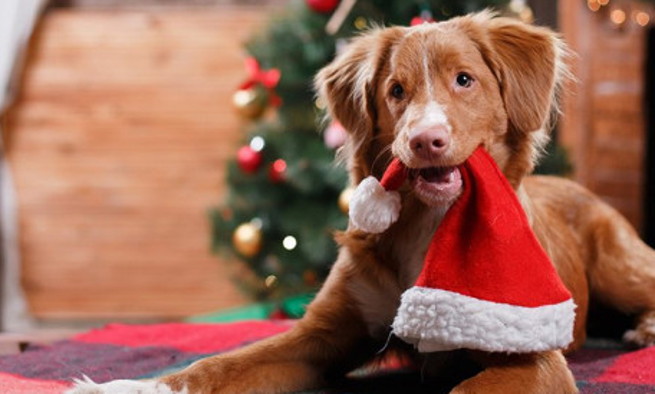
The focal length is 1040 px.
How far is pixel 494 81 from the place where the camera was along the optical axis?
1804 millimetres

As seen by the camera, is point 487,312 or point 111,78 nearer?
point 487,312

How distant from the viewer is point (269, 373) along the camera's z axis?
69.5 inches

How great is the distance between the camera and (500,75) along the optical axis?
1.81 metres

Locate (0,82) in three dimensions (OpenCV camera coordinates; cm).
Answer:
(-138, -48, 438)

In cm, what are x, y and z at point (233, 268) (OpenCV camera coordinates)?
(-41, 31, 452)

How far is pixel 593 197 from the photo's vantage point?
2.39m

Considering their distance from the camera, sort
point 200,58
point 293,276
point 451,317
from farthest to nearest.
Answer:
point 200,58
point 293,276
point 451,317

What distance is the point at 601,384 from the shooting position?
1.81 m

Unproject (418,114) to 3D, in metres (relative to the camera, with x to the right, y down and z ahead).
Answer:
(0.15, -0.13, 1.66)

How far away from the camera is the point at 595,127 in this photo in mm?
4189

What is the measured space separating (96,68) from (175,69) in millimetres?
347

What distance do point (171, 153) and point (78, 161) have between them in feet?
1.37

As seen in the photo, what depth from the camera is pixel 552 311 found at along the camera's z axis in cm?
162

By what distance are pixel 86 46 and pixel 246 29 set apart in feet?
2.30

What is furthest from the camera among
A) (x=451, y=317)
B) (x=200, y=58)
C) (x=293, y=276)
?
(x=200, y=58)

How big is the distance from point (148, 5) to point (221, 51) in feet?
1.26

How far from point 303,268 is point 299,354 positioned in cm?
193

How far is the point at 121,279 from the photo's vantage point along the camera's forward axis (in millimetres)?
4620

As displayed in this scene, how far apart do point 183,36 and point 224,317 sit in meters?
1.42

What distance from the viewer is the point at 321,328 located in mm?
1854

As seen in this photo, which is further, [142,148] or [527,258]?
[142,148]

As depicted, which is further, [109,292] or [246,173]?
[109,292]
